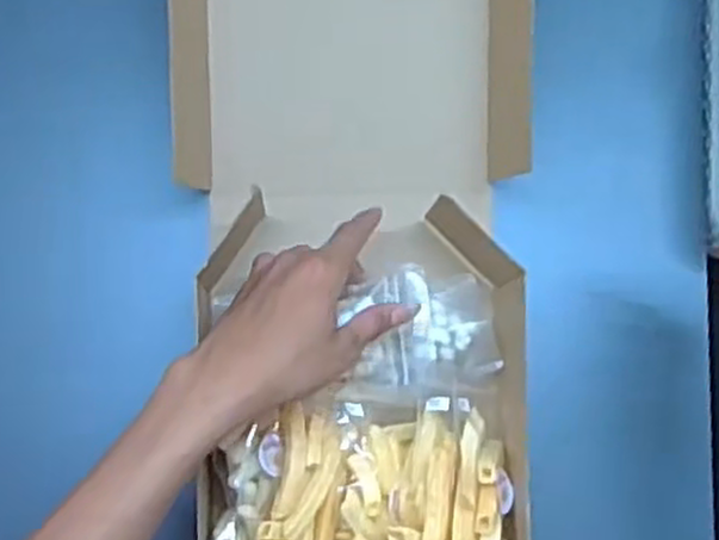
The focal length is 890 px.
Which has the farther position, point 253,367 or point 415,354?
point 415,354

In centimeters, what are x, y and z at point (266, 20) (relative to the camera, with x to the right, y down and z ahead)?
(-7.3, -18.4, 68.9)

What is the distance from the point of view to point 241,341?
1.655 ft

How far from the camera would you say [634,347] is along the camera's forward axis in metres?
0.682

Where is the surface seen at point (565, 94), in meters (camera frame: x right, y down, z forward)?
(0.149, -0.127, 0.716)

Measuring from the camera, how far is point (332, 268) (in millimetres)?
542

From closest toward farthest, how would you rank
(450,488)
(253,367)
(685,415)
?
1. (253,367)
2. (450,488)
3. (685,415)

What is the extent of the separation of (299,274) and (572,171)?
27.1 cm

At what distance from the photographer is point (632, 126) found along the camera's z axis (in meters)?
0.706

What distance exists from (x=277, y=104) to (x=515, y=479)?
1.081ft

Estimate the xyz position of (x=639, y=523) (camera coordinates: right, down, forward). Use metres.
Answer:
(0.198, 0.185, 0.660)

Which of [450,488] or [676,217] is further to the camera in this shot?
[676,217]

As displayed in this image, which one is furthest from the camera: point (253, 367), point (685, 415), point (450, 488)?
point (685, 415)

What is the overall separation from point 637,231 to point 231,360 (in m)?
0.343

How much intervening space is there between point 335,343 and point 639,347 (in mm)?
263

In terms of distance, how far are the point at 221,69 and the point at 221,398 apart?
0.947 feet

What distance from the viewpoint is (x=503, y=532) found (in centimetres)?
58.8

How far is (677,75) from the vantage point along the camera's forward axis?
70.5 centimetres

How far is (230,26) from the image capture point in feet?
2.214

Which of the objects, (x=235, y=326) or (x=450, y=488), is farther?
(x=450, y=488)

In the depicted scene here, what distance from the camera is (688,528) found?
0.647 metres

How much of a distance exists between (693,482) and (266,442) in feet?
0.996

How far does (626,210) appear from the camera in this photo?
2.293 feet
